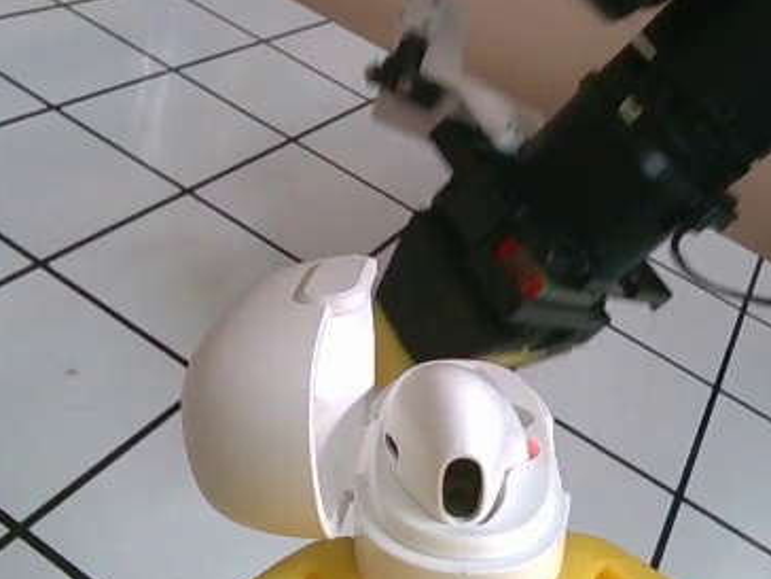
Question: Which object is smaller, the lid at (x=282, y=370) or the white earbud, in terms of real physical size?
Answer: The white earbud

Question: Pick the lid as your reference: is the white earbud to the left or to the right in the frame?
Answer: Right

